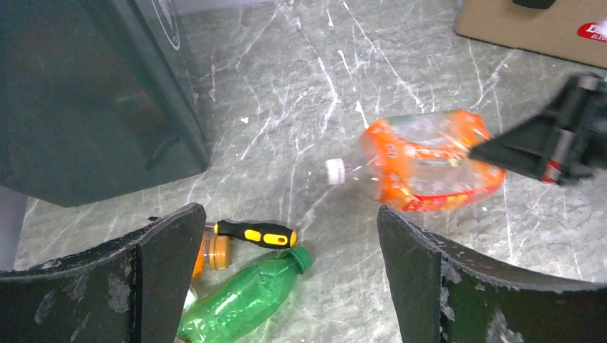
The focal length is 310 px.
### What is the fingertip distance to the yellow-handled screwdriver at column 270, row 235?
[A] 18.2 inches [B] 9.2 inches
B

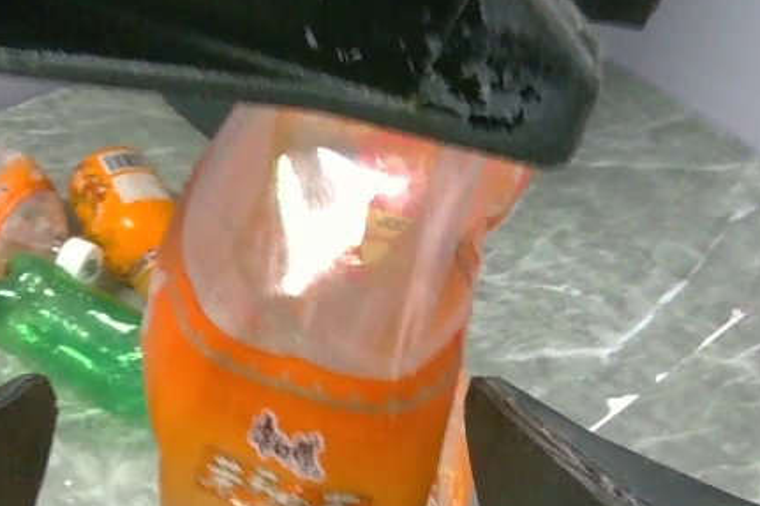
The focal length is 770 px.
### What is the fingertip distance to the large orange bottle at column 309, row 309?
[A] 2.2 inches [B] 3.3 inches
A

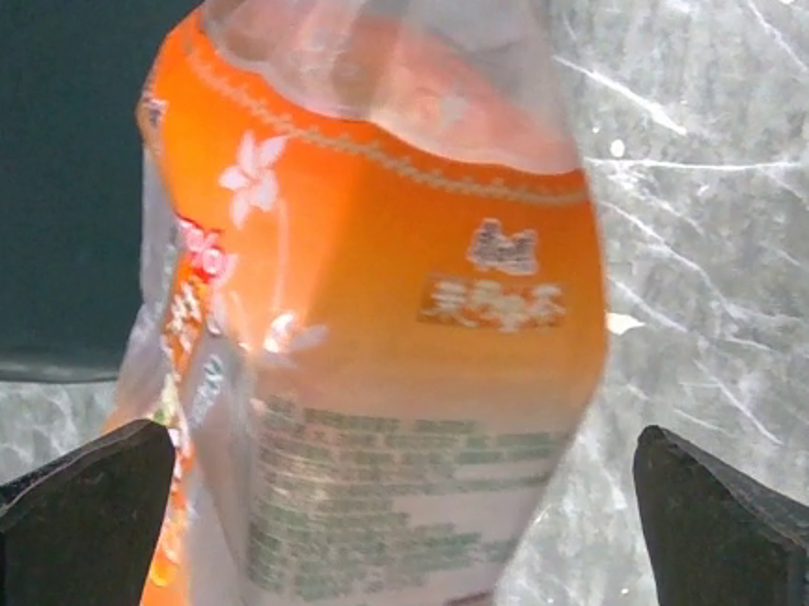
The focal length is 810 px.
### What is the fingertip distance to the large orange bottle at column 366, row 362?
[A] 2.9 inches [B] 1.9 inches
B

